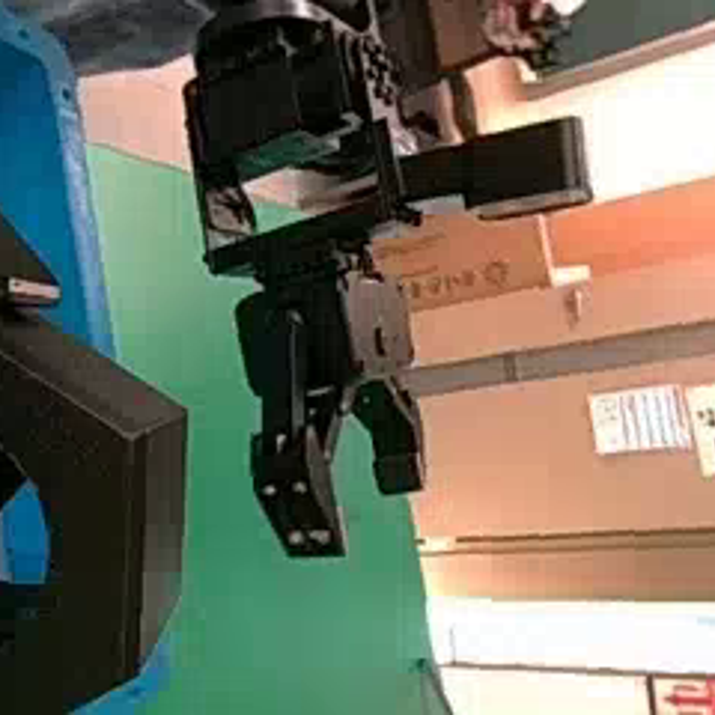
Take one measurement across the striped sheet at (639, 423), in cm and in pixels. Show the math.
Physical size ≈ 20.9 cm
Edge pixels: (635, 388), (642, 450)
Size in the image = √((642 − 635)² + (450 − 388)²) = 62 px
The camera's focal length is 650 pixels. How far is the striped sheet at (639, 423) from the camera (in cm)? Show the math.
Depth = focal length × physical size ÷ size in the image = 650 × 20.9 ÷ 62 = 219.1 cm
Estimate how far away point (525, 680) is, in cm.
149.9
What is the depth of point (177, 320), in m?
0.593
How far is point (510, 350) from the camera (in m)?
2.365
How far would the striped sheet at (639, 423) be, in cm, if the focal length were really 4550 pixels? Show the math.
Depth = focal length × physical size ÷ size in the image = 4550 × 20.9 ÷ 62 = 1533.8 cm
